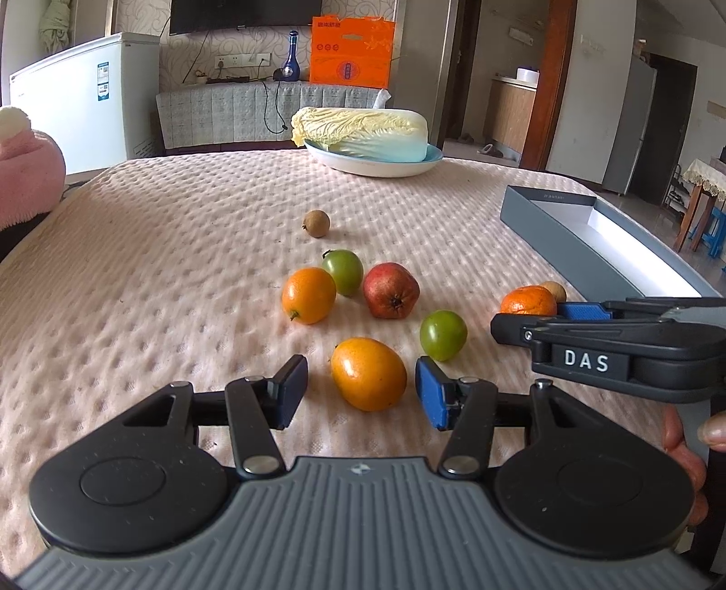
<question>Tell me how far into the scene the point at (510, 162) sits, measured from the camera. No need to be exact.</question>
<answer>272 cm</answer>
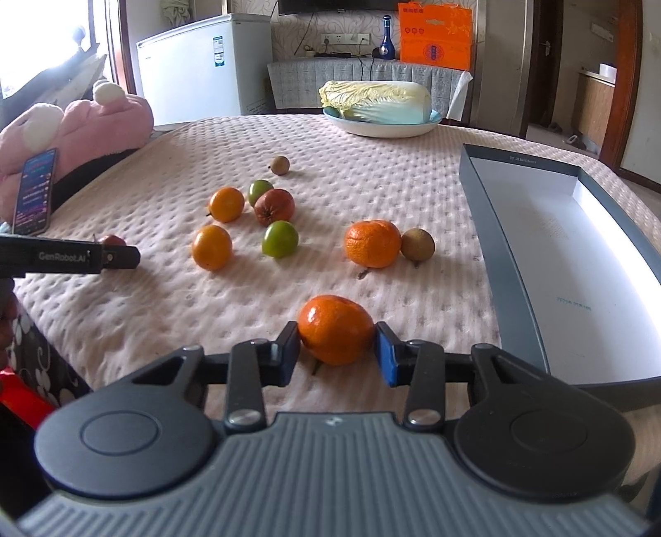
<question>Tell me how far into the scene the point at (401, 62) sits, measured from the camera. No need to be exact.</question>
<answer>148 cm</answer>
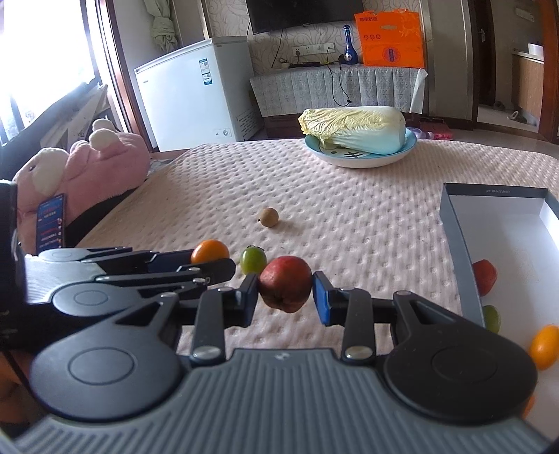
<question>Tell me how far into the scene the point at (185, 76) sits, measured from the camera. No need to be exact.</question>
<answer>159 cm</answer>
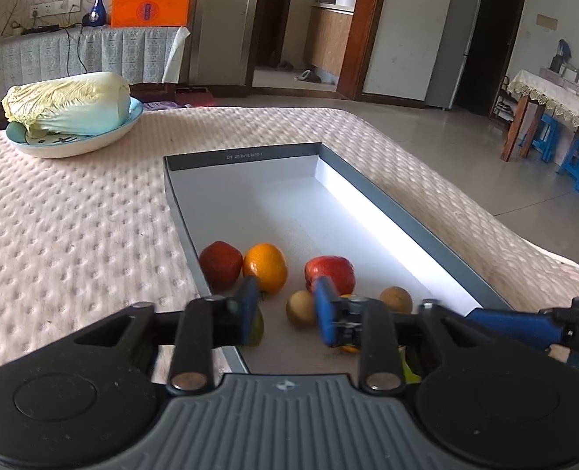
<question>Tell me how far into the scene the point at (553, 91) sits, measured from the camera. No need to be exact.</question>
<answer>157 cm</answer>
